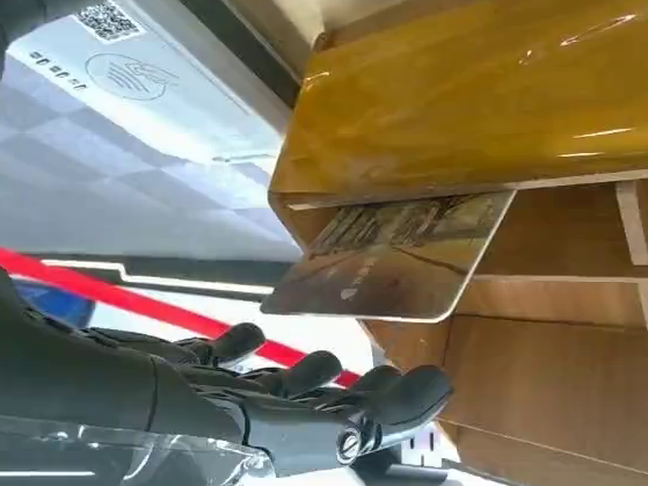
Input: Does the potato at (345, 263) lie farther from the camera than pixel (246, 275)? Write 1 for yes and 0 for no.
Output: not in the image
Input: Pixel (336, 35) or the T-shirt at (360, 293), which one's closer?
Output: no T-shirt in this image
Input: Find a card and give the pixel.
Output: (395, 258)
